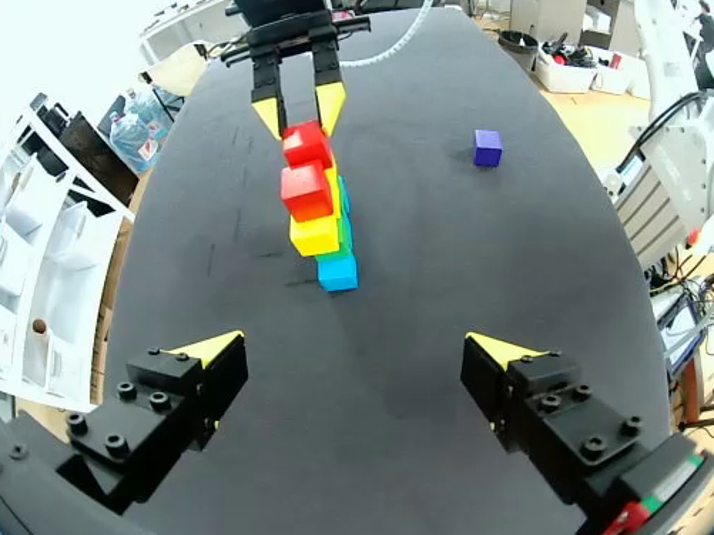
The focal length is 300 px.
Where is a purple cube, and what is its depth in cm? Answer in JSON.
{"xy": [489, 149], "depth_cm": 30.4}
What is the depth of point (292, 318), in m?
0.28
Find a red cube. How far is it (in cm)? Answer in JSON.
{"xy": [305, 186], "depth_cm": 20.2}
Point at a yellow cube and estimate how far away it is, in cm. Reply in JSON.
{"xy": [315, 236], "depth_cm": 21.5}
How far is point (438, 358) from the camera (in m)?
0.23
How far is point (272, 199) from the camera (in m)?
0.36
